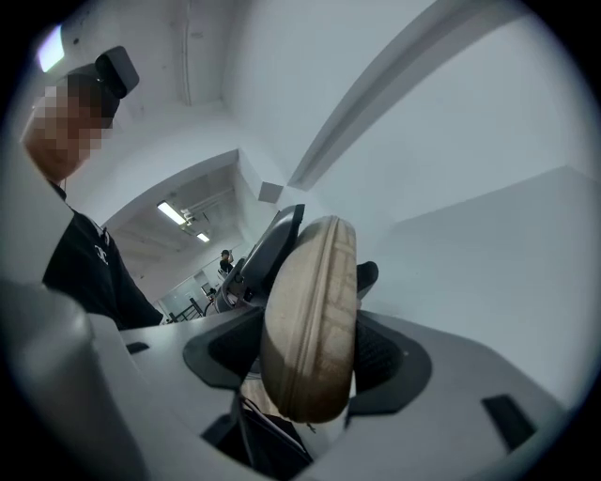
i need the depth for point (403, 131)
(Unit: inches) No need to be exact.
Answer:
20
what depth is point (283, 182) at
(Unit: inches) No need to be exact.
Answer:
50
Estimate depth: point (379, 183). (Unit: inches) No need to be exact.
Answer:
30
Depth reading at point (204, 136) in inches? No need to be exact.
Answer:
44
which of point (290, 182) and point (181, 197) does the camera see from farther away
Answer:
point (181, 197)
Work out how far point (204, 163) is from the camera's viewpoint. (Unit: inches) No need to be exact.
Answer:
45
